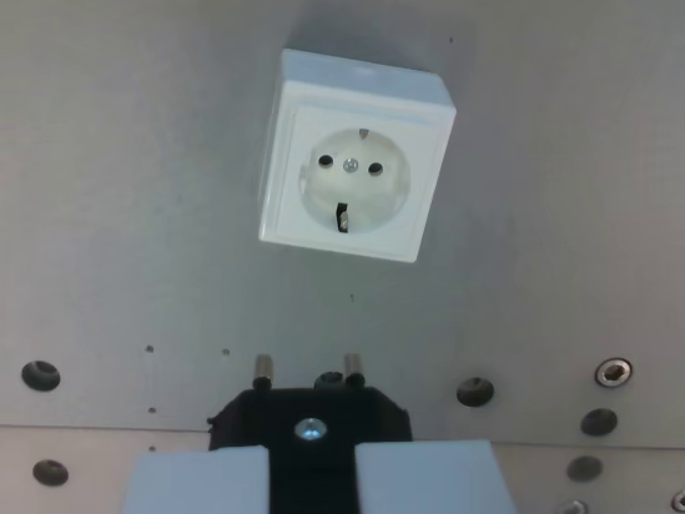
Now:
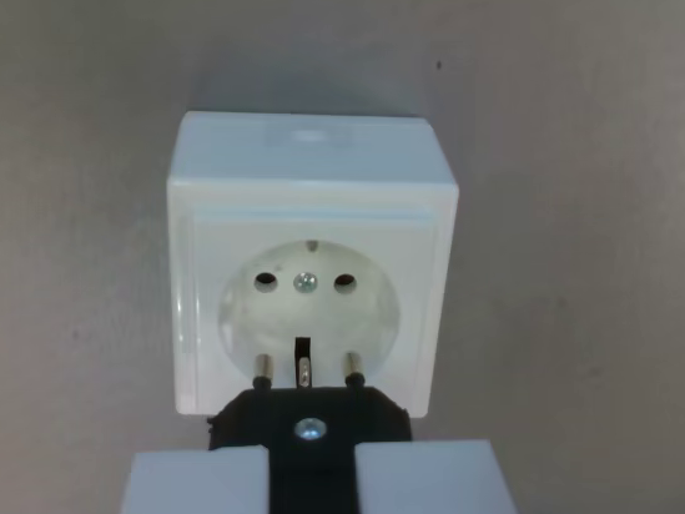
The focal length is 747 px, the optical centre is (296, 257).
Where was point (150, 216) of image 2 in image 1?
[244, 118]
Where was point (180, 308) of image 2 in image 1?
[276, 164]
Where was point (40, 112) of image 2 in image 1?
[186, 37]
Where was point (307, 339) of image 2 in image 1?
[345, 205]
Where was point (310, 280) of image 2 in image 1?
[353, 164]
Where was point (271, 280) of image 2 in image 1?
[329, 161]
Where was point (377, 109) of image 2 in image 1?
[406, 63]
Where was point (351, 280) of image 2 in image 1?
[379, 168]
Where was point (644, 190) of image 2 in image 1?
[572, 141]
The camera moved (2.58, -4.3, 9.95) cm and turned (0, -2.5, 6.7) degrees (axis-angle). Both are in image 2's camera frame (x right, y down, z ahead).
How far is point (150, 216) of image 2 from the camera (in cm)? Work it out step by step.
Match in image 1: (244, 118)
Lens distortion: small
Without the rotation = (244, 118) rotated by (0, 2.5, -6.7) degrees = (261, 123)
Parallax in x = 261 - 150 = 111 px
Pixels from centre = 261 - 296 = -35 px
Depth = (focal length * move right - pixels from centre * move ahead) / parallax = (747 * 2.58 - (-35) * 9.95) / 111 = (1927.26 - (-348.25)) / 111 = 2275.51 / 111 = 20.5 cm
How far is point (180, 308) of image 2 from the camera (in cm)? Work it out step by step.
Match in image 1: (276, 164)
Lens distortion: small
Without the rotation = (276, 164) rotated by (0, 2.5, -6.7) degrees = (298, 165)
Parallax in y = 165 - 308 = -143 px
Pixels from centre = 165 - 257 = -92 px
Depth = (focal length * move down - pixels from centre * move ahead) / parallax = (747 * (-4.3) - (-92) * 9.95) / (-143) = (-3212.1 - (-915.4)) / (-143) = -2296.7 / (-143) = 16.1 cm
